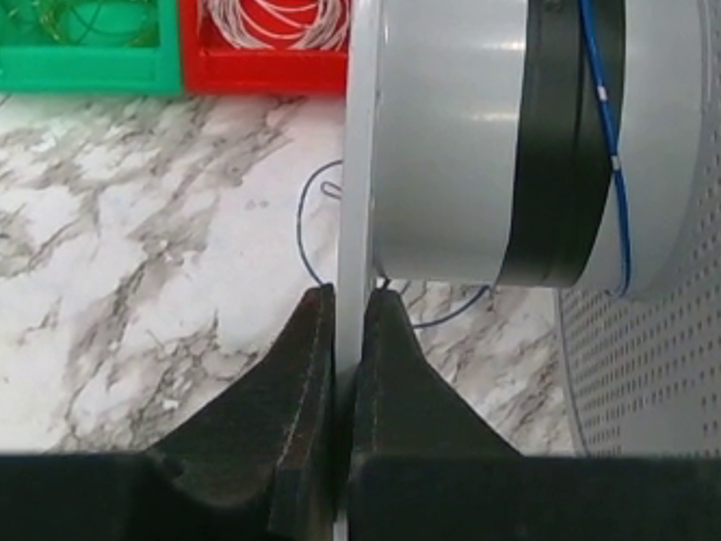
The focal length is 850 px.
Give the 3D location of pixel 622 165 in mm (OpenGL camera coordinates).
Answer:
(50, 20, -158)

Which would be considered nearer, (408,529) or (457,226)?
(408,529)

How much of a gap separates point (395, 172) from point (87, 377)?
0.378m

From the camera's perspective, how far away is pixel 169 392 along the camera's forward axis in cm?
49.3

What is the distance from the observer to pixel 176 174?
529 mm

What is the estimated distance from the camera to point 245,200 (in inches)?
20.74

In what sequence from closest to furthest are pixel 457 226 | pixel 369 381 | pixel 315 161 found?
1. pixel 369 381
2. pixel 457 226
3. pixel 315 161

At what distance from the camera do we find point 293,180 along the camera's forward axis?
53.2cm

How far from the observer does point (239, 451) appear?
0.081 metres

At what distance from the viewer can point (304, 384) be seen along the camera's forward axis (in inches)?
3.93

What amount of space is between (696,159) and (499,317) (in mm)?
366

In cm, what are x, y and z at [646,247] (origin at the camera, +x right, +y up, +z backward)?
(5.6, 0.4, -16.4)

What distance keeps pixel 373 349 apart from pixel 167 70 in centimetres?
42.8

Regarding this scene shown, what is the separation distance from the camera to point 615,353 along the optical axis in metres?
0.186

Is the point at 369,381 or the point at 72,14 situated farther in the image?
the point at 72,14

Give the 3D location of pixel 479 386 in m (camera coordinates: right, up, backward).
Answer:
(0.070, -0.067, -0.503)

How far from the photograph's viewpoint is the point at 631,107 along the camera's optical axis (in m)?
0.156

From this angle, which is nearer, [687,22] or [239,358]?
[687,22]

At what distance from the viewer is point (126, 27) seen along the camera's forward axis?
54.8cm

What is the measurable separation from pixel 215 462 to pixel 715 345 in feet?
0.318

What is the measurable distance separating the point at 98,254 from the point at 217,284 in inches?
2.89

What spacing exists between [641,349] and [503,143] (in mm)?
52

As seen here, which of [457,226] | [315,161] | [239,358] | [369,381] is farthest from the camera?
[315,161]
